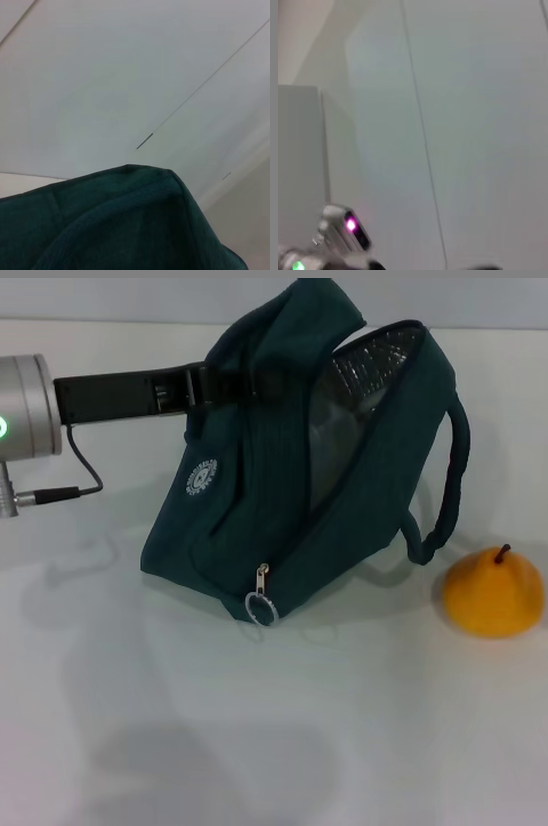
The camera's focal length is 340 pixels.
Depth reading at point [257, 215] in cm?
Its depth is about 162.4 cm.
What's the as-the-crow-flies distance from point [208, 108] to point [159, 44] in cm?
They're about 29.5 cm apart.
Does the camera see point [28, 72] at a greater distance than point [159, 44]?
nope
